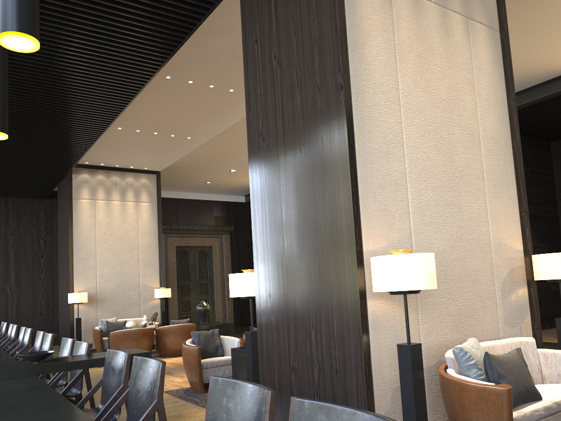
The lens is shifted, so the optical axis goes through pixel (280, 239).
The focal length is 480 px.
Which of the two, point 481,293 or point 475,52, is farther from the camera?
point 475,52

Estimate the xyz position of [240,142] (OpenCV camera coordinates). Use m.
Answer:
(-0.87, -2.12, 10.61)

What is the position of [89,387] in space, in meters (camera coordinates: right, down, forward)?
(-1.47, 1.14, 3.73)

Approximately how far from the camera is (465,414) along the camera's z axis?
2810 mm

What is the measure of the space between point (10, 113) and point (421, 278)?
6.77 meters

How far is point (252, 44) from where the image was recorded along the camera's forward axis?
417 centimetres

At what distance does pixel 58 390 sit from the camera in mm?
3939

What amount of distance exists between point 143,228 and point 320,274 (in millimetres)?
8851

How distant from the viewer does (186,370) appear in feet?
18.8

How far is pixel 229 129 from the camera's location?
9742mm

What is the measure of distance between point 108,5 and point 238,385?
4245 millimetres

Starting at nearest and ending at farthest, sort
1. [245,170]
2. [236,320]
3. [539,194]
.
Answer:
[539,194]
[245,170]
[236,320]

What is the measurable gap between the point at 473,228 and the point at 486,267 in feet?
1.11

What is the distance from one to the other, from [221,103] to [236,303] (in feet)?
30.5

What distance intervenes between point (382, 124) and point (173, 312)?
12.4 metres

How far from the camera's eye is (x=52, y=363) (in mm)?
3181

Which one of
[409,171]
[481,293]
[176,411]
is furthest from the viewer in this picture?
[176,411]

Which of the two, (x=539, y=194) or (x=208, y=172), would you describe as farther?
(x=208, y=172)

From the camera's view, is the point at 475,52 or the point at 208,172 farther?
the point at 208,172

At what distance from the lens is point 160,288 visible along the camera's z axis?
11.3 m

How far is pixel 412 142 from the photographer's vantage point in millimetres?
3566

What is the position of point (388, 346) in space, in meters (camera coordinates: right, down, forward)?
(0.71, 0.70, 3.18)

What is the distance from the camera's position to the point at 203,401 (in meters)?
5.22
